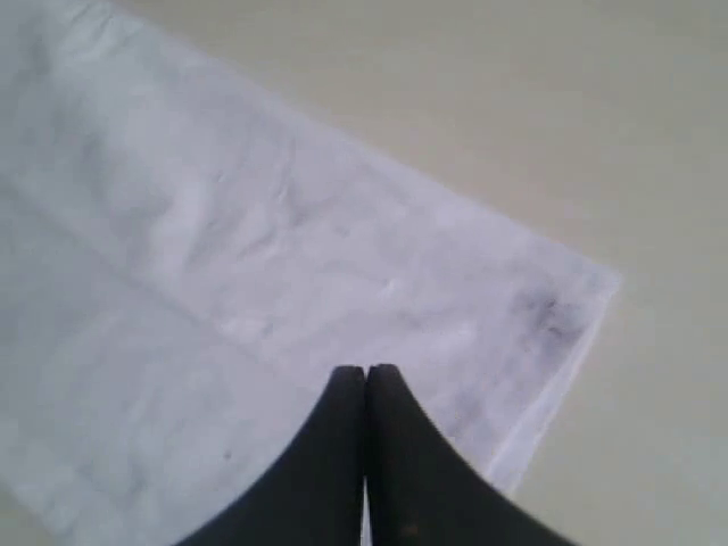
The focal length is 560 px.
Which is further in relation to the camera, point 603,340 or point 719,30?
point 719,30

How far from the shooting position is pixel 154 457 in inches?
10.42

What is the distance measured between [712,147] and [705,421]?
0.475ft

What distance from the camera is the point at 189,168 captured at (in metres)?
0.31

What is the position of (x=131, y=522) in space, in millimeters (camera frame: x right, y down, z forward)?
(-104, 123, 256)

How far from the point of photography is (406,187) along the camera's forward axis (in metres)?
0.30

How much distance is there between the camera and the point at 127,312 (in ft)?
0.95

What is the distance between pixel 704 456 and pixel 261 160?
0.852 ft

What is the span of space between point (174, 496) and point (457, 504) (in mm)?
228

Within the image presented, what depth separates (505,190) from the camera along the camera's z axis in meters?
0.30

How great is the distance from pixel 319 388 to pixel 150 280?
10.5cm

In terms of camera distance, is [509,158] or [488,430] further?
[509,158]

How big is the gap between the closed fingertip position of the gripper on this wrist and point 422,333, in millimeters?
159

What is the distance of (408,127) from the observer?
317 millimetres

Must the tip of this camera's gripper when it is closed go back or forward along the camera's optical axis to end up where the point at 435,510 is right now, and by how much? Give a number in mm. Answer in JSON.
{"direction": "back", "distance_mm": 53}

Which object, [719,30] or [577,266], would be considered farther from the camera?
[719,30]

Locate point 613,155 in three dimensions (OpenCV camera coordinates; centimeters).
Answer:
(13.6, -5.1, 30.5)

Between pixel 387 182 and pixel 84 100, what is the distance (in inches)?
7.28

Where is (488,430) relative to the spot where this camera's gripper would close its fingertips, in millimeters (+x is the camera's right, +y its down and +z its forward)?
(57, 50, 140)

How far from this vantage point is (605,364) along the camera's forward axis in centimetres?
26.7

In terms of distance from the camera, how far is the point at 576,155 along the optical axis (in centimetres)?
30.6

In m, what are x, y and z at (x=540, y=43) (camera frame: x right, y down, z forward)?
(0.106, -0.122, 0.334)

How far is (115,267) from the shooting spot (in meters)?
0.30

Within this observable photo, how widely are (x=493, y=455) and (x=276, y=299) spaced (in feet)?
0.42

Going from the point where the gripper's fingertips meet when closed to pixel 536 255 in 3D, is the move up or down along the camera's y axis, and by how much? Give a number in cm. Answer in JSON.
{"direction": "up", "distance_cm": 3.1}
